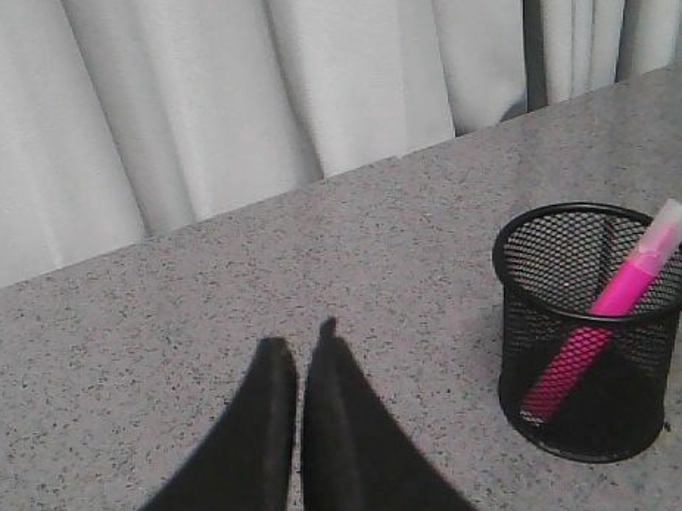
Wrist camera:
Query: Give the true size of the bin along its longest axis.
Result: 0.126 m
